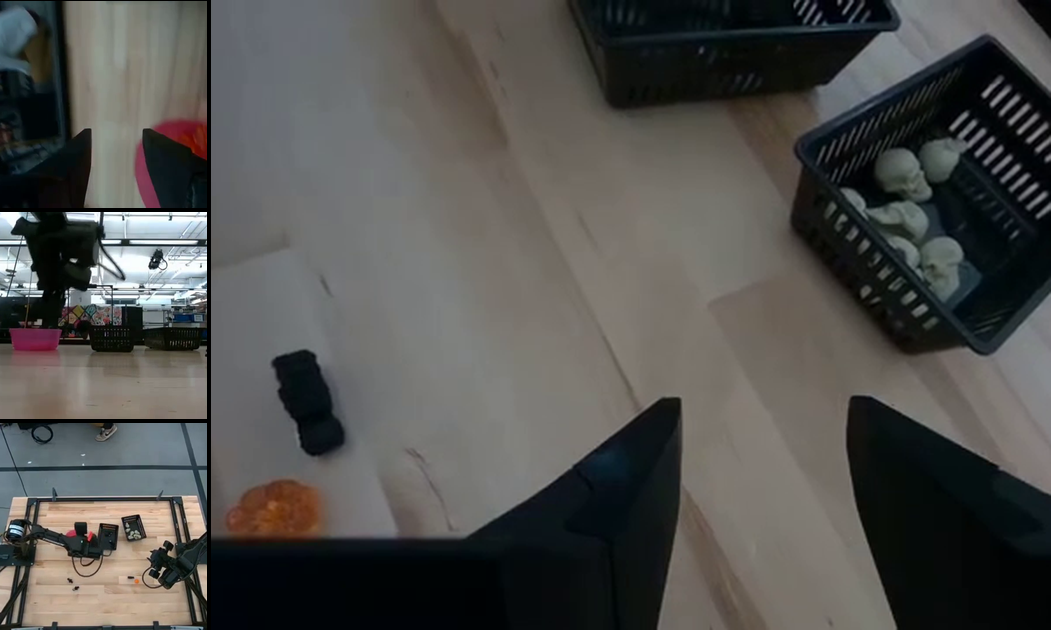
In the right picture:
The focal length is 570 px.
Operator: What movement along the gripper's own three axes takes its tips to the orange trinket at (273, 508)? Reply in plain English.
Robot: Approximately 150 millimetres left, 63 millimetres down and 49 millimetres forward.
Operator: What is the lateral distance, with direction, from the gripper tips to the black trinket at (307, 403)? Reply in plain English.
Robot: Around 148 millimetres left.
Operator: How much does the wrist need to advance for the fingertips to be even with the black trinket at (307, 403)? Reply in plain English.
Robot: Estimated 71 millimetres.
